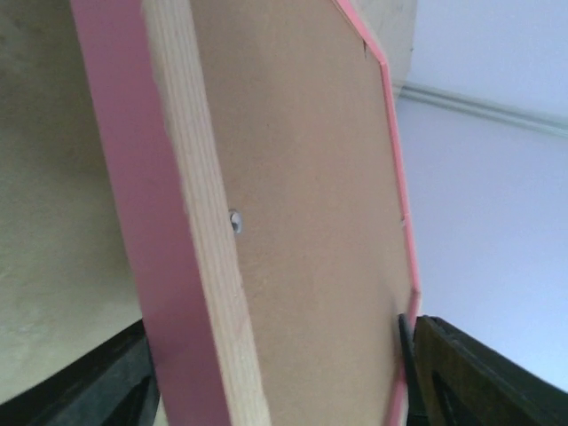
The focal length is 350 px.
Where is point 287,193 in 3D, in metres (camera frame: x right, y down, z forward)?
(0.001, -0.010, 0.157)

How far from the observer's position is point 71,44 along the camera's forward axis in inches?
4.45

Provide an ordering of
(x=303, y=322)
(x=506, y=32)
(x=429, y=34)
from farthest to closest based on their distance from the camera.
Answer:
1. (x=429, y=34)
2. (x=506, y=32)
3. (x=303, y=322)

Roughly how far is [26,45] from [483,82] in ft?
2.715

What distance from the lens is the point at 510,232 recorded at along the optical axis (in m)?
0.733

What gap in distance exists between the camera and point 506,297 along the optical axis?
2.344ft

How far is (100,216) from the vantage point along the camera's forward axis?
0.149m

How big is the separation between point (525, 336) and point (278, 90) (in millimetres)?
785

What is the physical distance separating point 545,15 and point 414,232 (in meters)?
0.443

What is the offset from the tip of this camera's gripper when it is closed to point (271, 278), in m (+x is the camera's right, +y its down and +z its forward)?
(-0.007, -0.009, 0.038)

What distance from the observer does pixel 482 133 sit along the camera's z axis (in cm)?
78.2

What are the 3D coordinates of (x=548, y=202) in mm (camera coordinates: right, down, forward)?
(554, -24, 723)

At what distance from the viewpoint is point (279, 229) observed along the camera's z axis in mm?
145

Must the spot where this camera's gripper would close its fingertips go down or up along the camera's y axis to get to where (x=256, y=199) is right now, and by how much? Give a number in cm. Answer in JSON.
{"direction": "up", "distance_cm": 3.9}

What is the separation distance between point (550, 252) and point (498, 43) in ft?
1.405

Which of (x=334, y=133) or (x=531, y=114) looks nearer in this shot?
(x=334, y=133)

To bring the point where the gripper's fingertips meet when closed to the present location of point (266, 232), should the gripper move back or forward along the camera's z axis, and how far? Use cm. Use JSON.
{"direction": "forward", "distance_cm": 4.0}

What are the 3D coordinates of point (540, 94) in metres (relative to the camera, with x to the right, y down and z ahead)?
(0.512, -0.240, 0.689)

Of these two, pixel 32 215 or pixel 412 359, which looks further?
pixel 412 359

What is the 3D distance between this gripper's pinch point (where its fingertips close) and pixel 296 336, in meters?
0.052

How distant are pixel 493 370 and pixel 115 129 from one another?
89mm

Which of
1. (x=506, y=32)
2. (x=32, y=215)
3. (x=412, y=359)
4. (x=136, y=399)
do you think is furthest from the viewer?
(x=506, y=32)

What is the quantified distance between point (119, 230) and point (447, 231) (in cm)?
74.7

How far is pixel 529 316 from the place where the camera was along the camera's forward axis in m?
0.699

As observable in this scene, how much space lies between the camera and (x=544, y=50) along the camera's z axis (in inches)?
23.06

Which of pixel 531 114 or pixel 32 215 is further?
pixel 531 114

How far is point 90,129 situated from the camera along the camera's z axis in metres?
0.130
